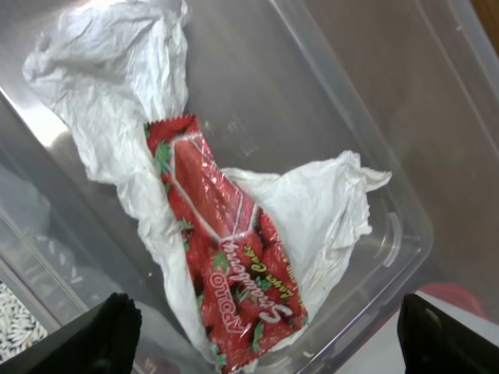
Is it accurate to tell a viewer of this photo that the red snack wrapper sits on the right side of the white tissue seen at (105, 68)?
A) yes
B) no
A
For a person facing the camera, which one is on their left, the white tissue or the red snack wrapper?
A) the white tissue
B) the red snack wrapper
B
